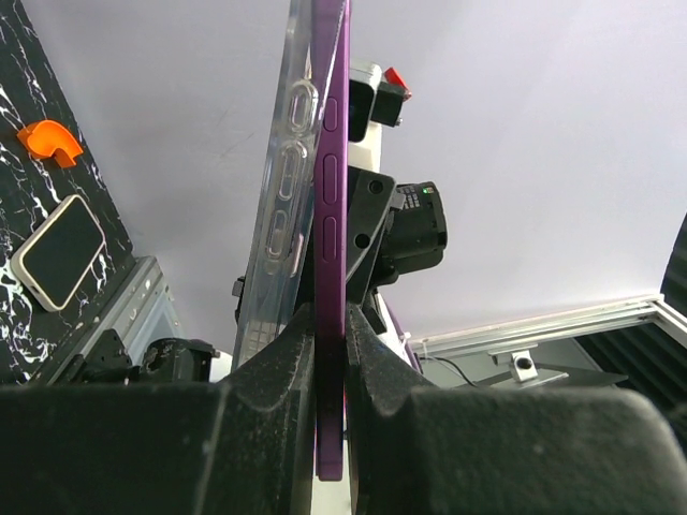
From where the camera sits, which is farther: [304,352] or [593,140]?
[593,140]

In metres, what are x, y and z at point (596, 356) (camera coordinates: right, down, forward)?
(1.899, 0.698, 3.031)

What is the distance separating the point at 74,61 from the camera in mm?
556

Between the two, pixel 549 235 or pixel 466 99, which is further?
pixel 549 235

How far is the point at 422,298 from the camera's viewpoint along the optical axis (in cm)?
79.6

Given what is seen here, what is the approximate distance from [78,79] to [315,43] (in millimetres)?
609

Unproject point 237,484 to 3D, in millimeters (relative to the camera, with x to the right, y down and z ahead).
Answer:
(-10, 23, 43)

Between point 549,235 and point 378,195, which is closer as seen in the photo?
point 378,195

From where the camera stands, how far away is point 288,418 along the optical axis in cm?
6.4

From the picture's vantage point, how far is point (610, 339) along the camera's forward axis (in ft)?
9.692

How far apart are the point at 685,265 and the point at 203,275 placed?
7.600 feet

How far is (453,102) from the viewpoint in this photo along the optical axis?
0.610m

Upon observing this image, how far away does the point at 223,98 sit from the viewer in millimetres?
594

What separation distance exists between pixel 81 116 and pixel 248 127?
0.755 ft

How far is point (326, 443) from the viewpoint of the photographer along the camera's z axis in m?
0.121

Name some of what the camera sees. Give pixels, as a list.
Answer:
- clear phone case [281, 193]

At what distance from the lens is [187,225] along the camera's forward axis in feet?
2.266

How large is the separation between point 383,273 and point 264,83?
381mm
